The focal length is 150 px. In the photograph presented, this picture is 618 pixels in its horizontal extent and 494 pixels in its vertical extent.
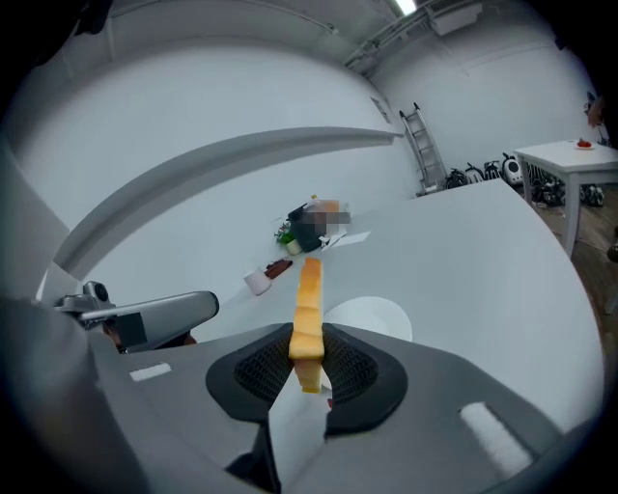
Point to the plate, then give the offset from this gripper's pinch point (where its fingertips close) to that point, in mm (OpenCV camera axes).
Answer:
[373, 315], offset (103, 48, 93)

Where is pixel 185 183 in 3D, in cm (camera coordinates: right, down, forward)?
(-64.1, -33.4, 58.6)

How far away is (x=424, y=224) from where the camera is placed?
1.160 ft

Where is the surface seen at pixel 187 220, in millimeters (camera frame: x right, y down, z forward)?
(-604, -138, 595)

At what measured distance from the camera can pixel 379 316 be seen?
190 mm

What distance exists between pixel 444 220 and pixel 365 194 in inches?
43.68

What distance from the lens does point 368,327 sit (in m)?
0.18

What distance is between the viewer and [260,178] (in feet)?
2.63

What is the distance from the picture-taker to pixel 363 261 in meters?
0.36

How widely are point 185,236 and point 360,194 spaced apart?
1350 millimetres

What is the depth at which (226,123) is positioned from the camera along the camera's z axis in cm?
56.5

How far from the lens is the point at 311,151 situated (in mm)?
1013

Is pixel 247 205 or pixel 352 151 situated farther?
pixel 352 151

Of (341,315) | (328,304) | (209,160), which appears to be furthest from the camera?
(209,160)

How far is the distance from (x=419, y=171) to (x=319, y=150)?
7.678ft

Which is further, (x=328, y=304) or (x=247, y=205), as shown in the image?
(x=247, y=205)

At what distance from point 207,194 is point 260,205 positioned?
29.5cm

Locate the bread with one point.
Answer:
(309, 308)

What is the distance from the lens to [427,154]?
1910 millimetres
